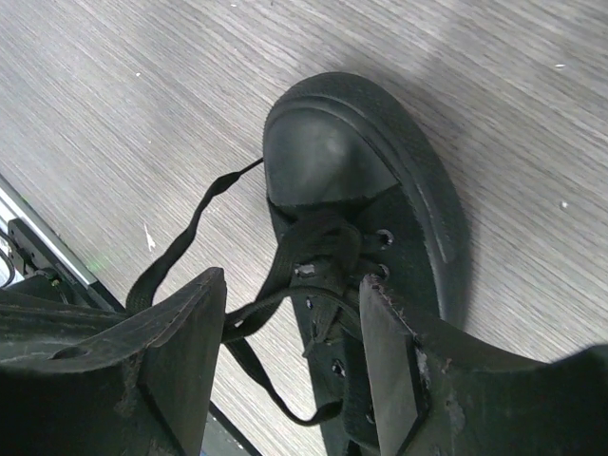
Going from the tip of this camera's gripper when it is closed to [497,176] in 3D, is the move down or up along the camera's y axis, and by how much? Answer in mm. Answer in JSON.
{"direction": "up", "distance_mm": 40}

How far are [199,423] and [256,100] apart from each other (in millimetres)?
175

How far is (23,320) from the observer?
139 mm

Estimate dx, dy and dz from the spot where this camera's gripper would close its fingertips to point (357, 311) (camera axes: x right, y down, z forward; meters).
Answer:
(0.027, 0.017, 0.020)

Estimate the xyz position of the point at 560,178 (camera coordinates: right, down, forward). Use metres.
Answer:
(0.103, -0.020, 0.166)

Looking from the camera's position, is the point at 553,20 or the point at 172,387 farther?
the point at 553,20

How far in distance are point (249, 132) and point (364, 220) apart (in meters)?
0.106

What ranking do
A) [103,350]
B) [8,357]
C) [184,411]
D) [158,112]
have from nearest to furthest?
[103,350] < [184,411] < [8,357] < [158,112]

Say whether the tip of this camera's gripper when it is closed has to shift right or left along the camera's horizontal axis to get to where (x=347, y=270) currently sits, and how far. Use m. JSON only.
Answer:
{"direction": "right", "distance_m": 0.022}

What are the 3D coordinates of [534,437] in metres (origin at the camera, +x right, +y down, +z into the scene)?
(0.025, 0.023, 0.045)

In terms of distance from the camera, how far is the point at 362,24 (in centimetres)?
18.7

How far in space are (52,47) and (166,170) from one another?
14.3cm

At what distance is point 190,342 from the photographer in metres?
0.096

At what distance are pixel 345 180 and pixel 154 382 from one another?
11.5cm

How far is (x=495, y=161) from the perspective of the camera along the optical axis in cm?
17.6

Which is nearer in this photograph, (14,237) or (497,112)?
(497,112)

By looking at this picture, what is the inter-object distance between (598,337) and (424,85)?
0.133 m

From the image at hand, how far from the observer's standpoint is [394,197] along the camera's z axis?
16.3 cm

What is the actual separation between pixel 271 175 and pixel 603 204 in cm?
13.6

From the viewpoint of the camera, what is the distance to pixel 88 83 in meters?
0.306

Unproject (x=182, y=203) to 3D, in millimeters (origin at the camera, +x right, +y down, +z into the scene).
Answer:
(-87, -17, 294)

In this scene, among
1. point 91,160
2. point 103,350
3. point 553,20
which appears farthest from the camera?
point 91,160

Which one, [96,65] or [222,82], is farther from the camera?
[96,65]

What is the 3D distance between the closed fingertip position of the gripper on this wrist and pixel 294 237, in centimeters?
2.3

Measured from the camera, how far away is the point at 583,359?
3.7cm

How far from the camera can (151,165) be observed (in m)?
0.299

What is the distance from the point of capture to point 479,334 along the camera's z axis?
20.6cm
